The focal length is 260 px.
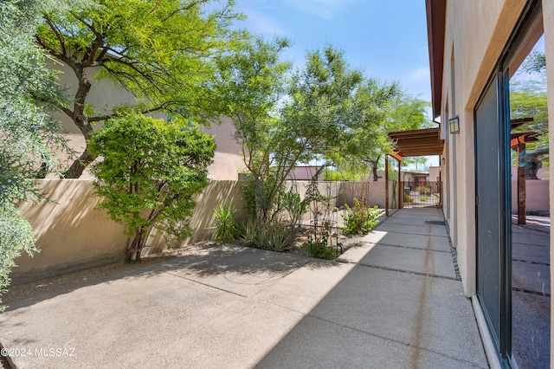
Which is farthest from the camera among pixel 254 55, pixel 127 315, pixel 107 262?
pixel 254 55

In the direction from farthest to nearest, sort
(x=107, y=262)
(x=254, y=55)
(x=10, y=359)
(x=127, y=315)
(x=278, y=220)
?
(x=278, y=220)
(x=254, y=55)
(x=107, y=262)
(x=127, y=315)
(x=10, y=359)

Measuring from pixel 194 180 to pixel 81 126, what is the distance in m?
3.87

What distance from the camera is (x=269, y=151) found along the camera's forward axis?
7.02 metres

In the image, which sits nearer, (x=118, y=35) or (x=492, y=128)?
(x=492, y=128)

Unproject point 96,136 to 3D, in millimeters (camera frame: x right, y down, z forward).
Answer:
(-3046, -811, 4375)

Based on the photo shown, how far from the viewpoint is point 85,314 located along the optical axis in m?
3.21

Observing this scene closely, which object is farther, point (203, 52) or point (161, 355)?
point (203, 52)

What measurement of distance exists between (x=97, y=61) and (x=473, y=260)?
9008 mm

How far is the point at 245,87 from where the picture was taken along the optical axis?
6.46 m

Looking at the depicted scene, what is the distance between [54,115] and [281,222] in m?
7.65

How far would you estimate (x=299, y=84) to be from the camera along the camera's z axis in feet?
22.4

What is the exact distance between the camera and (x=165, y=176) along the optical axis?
188 inches

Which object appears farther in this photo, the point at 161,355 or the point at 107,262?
the point at 107,262

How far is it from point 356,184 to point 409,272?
7478mm

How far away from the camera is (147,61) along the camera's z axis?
6555 mm

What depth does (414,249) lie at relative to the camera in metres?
6.14

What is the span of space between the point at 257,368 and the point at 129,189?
400 centimetres

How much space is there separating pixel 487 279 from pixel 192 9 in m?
7.90

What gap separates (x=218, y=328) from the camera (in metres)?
2.89

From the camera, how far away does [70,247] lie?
467 cm

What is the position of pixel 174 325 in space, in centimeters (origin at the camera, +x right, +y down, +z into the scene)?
(-118, 161, 297)

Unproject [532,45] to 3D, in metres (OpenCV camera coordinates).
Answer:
(1.55, -0.84, 1.57)
